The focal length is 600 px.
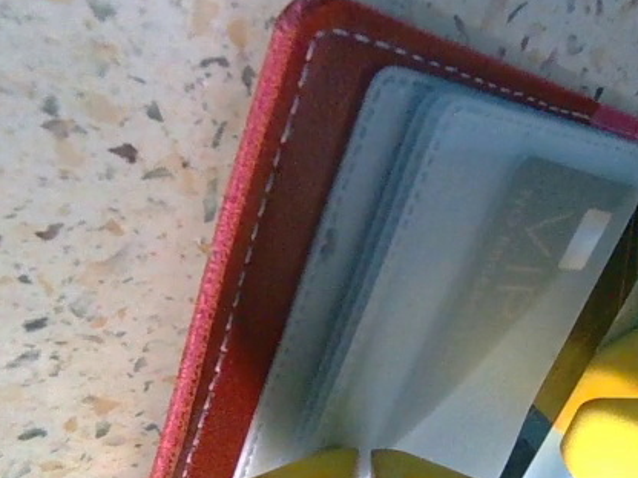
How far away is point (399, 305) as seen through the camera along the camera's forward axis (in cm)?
8.1

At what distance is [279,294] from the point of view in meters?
0.07

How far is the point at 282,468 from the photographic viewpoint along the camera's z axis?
0.261 ft

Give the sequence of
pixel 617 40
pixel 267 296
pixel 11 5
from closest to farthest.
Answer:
pixel 11 5 → pixel 267 296 → pixel 617 40

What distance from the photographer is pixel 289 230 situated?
0.07 m

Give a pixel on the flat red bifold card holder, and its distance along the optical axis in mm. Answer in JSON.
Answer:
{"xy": [258, 278], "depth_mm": 71}

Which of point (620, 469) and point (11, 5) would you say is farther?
point (620, 469)

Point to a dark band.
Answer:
[608,299]

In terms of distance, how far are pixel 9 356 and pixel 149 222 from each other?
0.02 metres

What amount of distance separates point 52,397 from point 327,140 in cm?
4.4

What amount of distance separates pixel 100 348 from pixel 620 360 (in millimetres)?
110

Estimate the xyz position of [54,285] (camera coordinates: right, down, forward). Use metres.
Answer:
(-0.028, 0.005, 0.065)

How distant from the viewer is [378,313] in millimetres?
79

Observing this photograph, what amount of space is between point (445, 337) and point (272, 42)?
2.00 inches

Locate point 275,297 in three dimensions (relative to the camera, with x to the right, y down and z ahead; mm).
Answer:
(-5, 7, 73)

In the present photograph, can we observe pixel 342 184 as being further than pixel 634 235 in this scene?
No

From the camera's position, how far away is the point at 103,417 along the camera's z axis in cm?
7.7

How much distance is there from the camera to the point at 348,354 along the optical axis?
8.0 cm

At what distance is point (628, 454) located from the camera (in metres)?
0.11
